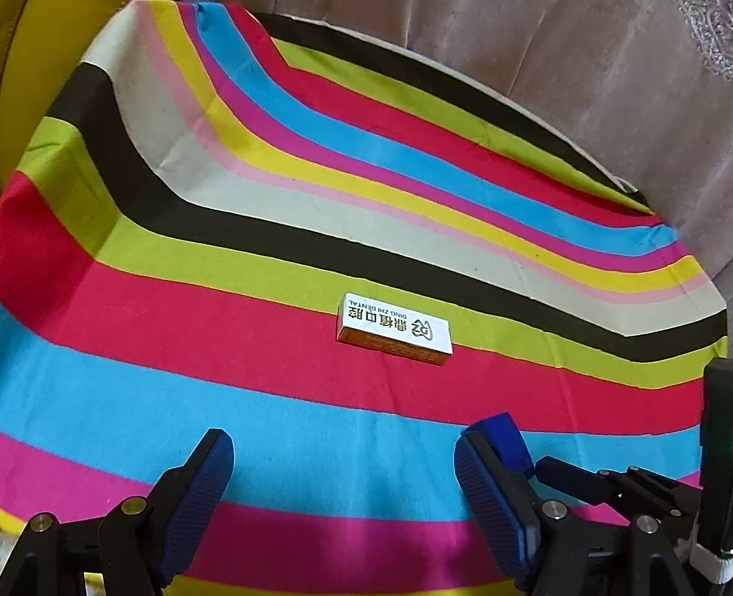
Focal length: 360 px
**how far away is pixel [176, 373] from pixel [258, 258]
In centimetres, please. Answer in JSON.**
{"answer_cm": 10.7}

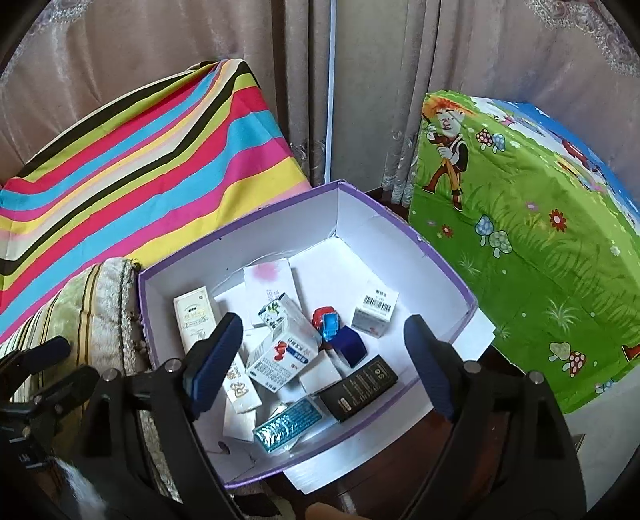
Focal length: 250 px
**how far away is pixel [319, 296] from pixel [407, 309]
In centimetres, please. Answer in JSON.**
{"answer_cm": 12.5}

